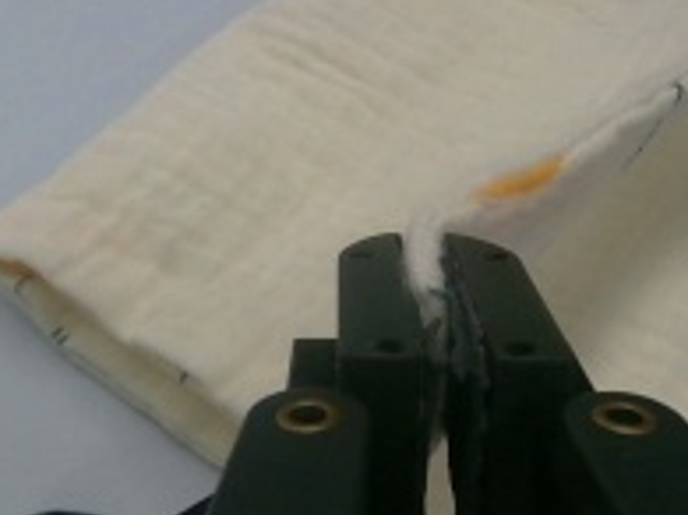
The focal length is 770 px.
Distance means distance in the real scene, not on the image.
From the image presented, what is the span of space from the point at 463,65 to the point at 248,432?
0.151 metres

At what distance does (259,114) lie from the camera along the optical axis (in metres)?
0.194

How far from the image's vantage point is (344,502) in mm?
63

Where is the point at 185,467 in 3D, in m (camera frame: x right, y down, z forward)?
(-0.030, 0.040, 0.144)

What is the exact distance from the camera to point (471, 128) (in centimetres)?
18.6

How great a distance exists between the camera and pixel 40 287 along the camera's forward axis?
0.161m

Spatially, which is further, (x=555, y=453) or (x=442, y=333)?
(x=442, y=333)

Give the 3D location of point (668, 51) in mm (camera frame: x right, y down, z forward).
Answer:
(85, -54, 202)

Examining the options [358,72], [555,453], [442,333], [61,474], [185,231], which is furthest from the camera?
[358,72]

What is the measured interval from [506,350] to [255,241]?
9.7 cm

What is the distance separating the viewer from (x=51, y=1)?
230 mm

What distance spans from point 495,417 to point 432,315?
0.022 meters

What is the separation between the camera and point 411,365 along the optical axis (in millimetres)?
82

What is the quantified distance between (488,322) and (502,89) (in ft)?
0.399

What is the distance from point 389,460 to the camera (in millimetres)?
82

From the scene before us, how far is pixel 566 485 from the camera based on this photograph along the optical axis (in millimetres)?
72

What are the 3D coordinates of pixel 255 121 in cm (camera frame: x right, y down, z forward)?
(-2.1, -3.3, 19.2)

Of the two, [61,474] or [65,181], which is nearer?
[61,474]

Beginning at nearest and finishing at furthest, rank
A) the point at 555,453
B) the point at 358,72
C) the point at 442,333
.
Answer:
the point at 555,453 < the point at 442,333 < the point at 358,72

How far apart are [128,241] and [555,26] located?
0.129 m

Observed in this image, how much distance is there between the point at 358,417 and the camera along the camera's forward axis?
0.076 meters

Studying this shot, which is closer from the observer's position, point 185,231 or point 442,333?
point 442,333

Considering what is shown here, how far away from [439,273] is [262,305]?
6.3cm
